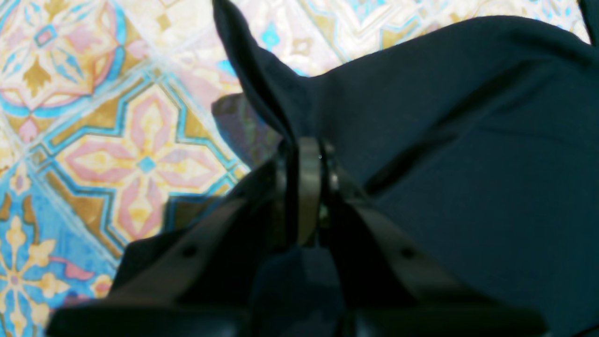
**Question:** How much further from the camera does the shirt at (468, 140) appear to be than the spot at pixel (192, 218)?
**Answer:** 2.9 centimetres

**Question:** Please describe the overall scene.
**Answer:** A dark piece of fabric, possibly a garment, lies spread and folded over a surface with a colourful floral tile pattern. The pattern includes orange, pink, yellow and blue tones. A blurred black gripper extends into view from the bottom of the image, over the fabric.

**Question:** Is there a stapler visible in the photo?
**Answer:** No, there is not.

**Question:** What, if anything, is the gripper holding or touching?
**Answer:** The dark gripper appears to be touching a piece of dark fabric.

